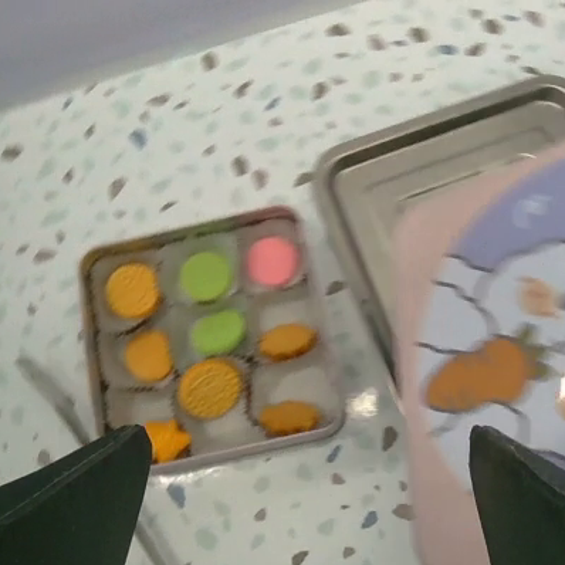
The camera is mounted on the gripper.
**Which sideways error, left or right from the camera's view, does the gripper have when the cookies is the reference?
(A) left (B) right**
(B)

**Suppose the image is cut down the middle and the two halves trade places. Would the part of the metal tray at 470,156 then sit in the left-hand half?
(A) no (B) yes**
(B)

